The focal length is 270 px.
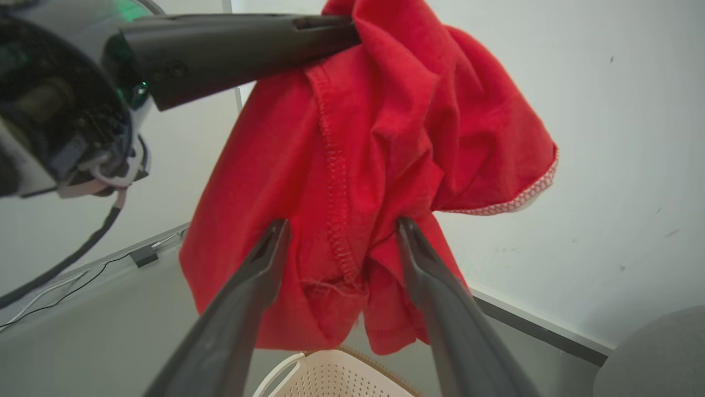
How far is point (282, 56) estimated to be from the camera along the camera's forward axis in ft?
0.326

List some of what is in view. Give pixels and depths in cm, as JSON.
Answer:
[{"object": "clothing", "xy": [385, 138], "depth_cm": 10.5}]

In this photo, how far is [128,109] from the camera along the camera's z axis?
0.083 meters

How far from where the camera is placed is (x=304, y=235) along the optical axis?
122mm

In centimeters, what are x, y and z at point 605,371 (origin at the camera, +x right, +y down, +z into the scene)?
(40.6, 24.6, 40.7)

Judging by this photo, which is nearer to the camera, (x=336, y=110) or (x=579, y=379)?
(x=336, y=110)

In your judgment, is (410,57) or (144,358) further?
(144,358)

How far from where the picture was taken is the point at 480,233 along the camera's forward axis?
605 millimetres

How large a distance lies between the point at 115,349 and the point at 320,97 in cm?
79.4

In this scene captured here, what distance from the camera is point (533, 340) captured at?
61.1 centimetres

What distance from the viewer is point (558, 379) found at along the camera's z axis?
53.7cm

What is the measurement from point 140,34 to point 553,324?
76.6cm

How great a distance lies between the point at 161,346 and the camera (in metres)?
0.596

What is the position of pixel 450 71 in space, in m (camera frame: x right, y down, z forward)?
(0.037, -0.058, 0.103)

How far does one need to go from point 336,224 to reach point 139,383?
2.243ft

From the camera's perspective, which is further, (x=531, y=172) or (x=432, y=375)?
(x=432, y=375)

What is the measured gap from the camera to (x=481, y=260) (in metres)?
0.629

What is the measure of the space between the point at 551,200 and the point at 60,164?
624mm
